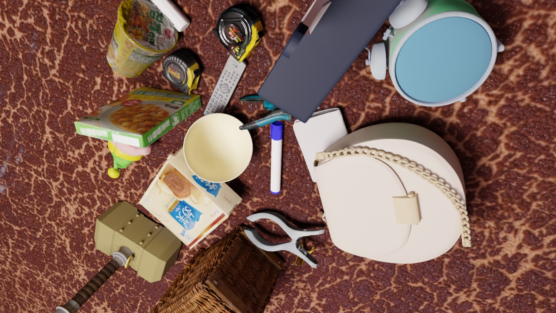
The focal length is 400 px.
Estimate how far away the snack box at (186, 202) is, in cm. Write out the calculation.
Endpoints: (157, 172), (220, 224)
True span: about 16.4 cm
Apparent span = sqrt((220 - 157)^2 + (224 - 172)^2) = 82 px
Depth = focal length * true span / apparent span = 400 * 16.4 / 82 = 80.0 cm
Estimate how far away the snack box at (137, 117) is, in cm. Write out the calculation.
Endpoints: (74, 125), (200, 99)
True span: about 21.8 cm
Apparent span = sqrt((200 - 74)^2 + (125 - 99)^2) = 129 px
Depth = focal length * true span / apparent span = 400 * 21.8 / 129 = 67.6 cm
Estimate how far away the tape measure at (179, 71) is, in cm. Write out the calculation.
Endpoints: (166, 56), (196, 88)
True span: about 7.5 cm
Apparent span = sqrt((196 - 166)^2 + (88 - 56)^2) = 44 px
Depth = focal length * true span / apparent span = 400 * 7.5 / 44 = 68.2 cm
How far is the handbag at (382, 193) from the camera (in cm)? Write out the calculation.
Endpoints: (318, 193), (465, 193)
True span: about 22.2 cm
Apparent span = 465 - 318 = 147 px
Depth = focal length * true span / apparent span = 400 * 22.2 / 147 = 60.4 cm
